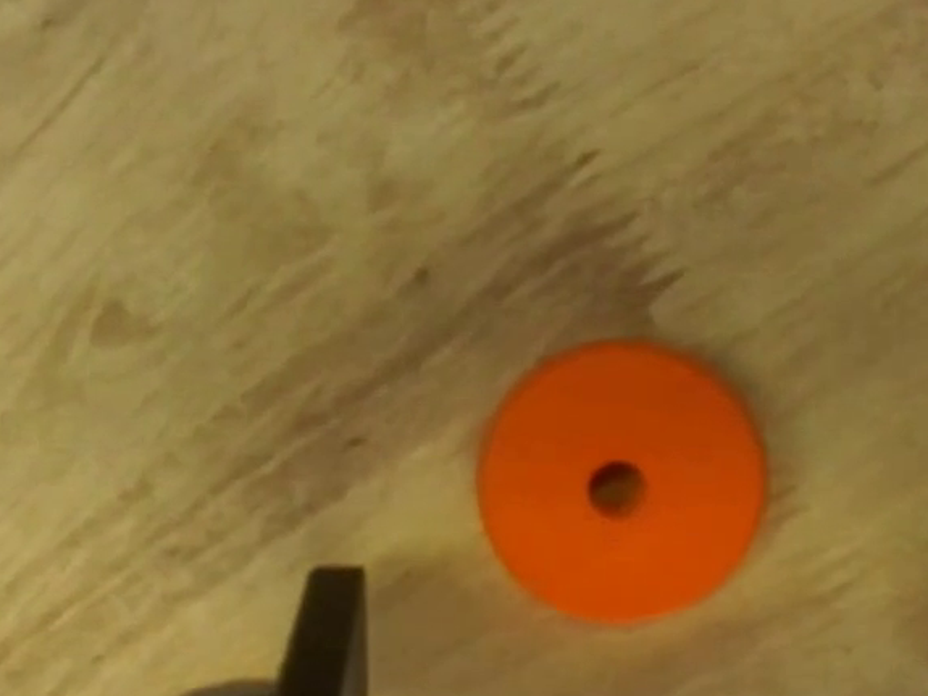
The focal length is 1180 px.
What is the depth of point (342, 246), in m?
0.16
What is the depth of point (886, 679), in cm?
16.6
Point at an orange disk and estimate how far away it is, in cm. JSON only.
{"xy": [622, 478], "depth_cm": 15.8}
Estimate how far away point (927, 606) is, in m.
0.16
